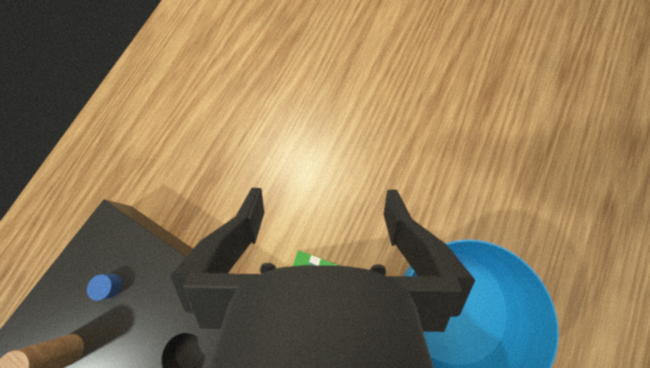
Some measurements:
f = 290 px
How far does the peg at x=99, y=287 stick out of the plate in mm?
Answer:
11 millimetres
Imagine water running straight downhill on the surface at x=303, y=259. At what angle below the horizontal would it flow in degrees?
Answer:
47°
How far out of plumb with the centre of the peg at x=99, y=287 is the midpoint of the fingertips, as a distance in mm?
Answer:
185 millimetres
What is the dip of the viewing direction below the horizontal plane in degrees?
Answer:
76°
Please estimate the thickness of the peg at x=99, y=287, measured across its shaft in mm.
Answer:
19 millimetres
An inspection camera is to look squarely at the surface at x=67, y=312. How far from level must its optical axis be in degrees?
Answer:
90°
